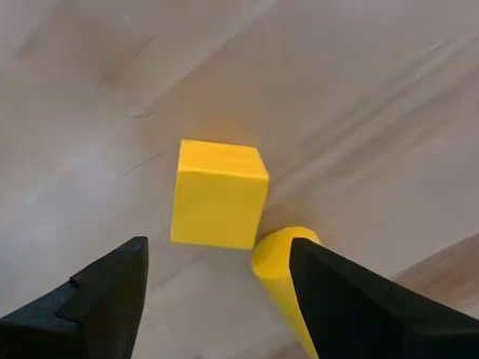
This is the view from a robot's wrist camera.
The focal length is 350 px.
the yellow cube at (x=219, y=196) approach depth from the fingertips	12 millimetres
